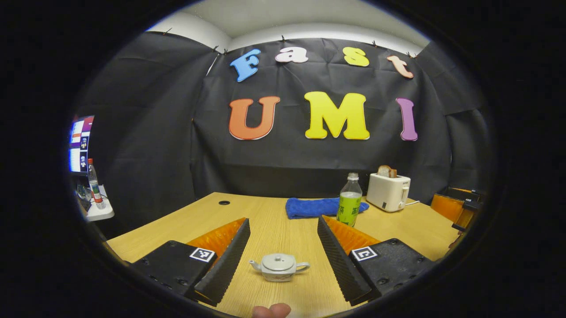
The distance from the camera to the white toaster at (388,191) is 422 mm.
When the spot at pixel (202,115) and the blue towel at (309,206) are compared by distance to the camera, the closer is the blue towel at (309,206).
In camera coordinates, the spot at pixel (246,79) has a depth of 774 mm.
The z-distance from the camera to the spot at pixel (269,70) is 742 mm.
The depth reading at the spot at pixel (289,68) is 709 mm.
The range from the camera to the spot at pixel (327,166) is 659 mm.
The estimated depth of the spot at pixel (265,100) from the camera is 741 mm.
